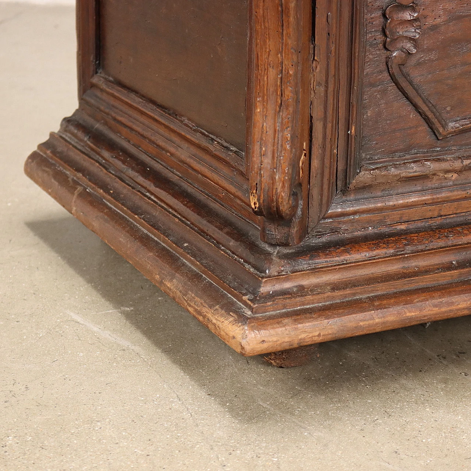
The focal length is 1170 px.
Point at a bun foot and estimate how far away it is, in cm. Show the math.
Position in the image: (292, 356)
Opposite edges: (265, 361), (317, 351)
Size in pixels = √((317 - 265)² + (361 - 351)²) = 53 px
True size ≈ 8.0 cm
Depth = focal length · true size / size in pixels = 1170 · 8.0 / 53 = 176.6 cm
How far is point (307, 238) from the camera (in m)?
1.72
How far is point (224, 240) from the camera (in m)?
1.76
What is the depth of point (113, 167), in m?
2.06
